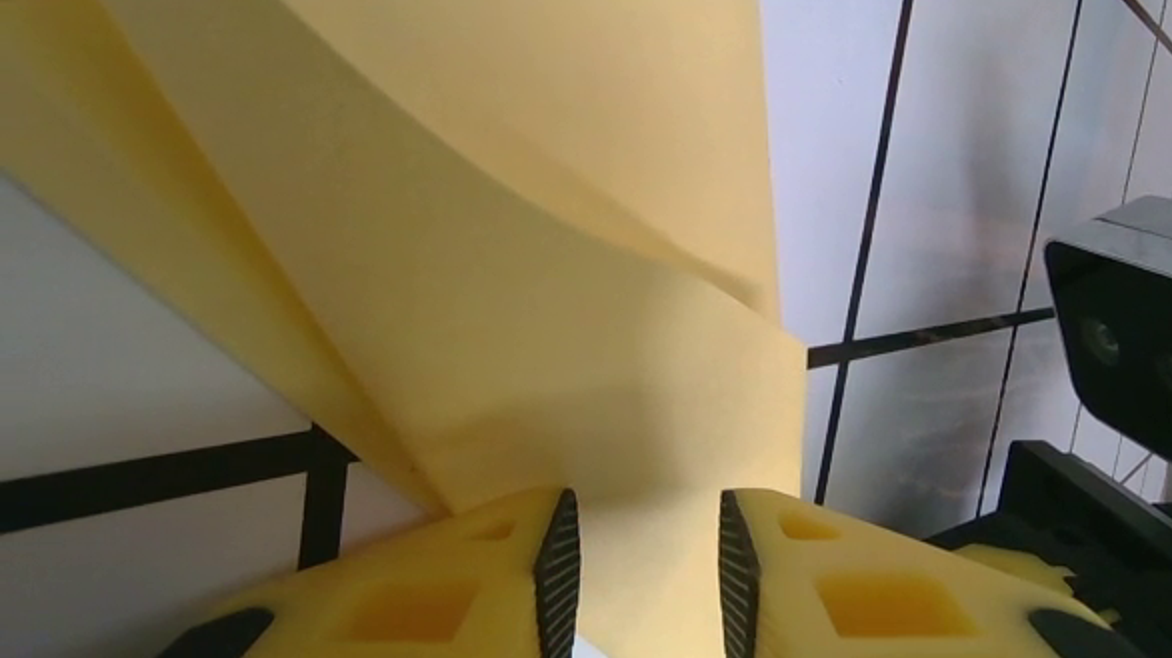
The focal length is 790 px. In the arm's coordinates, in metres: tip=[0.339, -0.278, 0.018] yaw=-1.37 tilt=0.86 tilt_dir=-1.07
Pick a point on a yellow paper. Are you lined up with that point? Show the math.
Yellow paper: at (95, 145)
Going straight down, the gripper lands at: (607, 501)
Error right in the image ≈ -0.047 m
Error up in the image ≈ 0.048 m
Image right, in the arm's axes = (cos(yaw), sin(yaw)) = (cos(-1.37), sin(-1.37)) = (0.199, -0.980)
Image up, in the arm's axes = (-sin(yaw), cos(yaw)) = (0.980, 0.199)
Move = error right × image right + error up × image up = -0.047 × (0.199, -0.980) + 0.048 × (0.980, 0.199) = (0.038, 0.056) m
New position = tip + move = (0.339, -0.278) + (0.038, 0.056) = (0.377, -0.222) m
Length of the move = √(0.038² + 0.056²) = 0.068 m
Lined up (within 0.02 m)? 0.068 ≥ 0.02, so no
